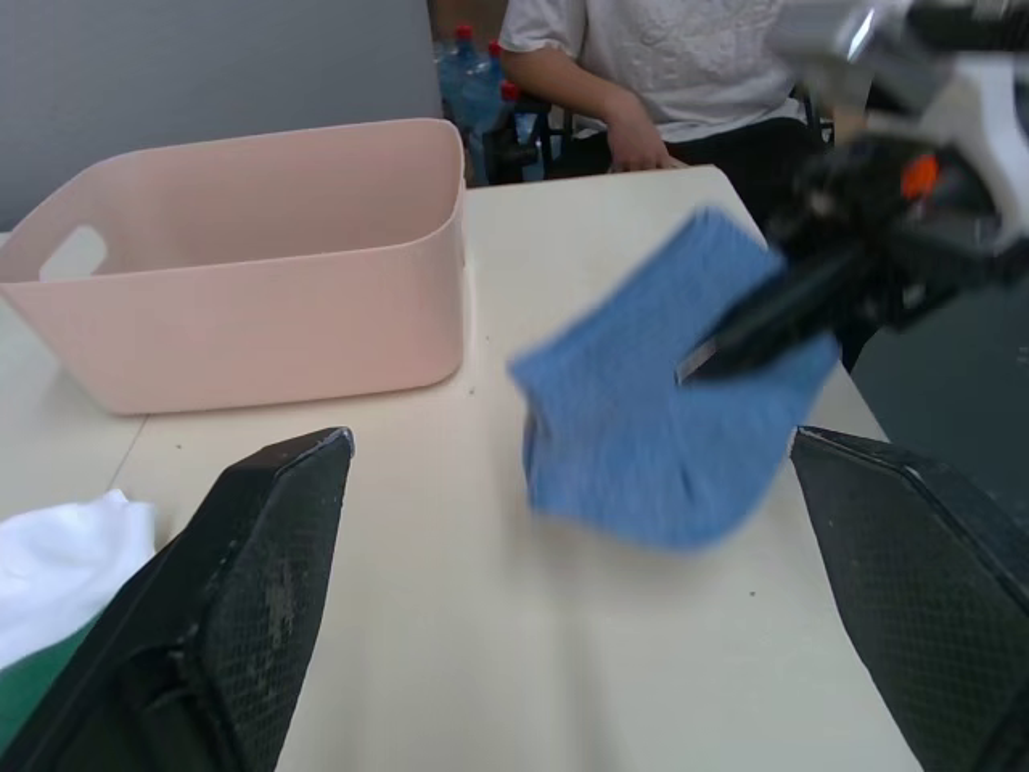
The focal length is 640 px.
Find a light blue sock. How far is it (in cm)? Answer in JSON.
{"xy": [637, 457], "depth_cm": 22.9}
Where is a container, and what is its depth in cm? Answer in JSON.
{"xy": [280, 266], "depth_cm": 28.9}
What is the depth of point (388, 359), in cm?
33.6
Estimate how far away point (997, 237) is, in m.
0.170
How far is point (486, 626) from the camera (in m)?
0.250
